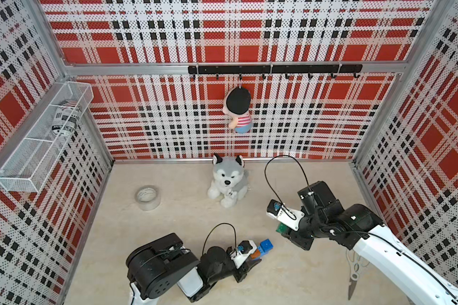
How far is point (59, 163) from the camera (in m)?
0.916
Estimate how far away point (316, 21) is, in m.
0.822
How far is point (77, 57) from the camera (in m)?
0.893
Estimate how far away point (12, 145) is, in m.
0.686
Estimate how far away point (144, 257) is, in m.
0.531
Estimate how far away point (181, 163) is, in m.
1.301
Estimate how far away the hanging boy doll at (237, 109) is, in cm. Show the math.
Edges: (237, 86), (237, 132)
Physical size ≈ 16.7 cm
Size in the image = 132 − 86 = 46 px
Focal length ≈ 260 px
Distance = focal length × physical size ÷ size in the image = 260 × 16.7 ÷ 46 = 94.4 cm
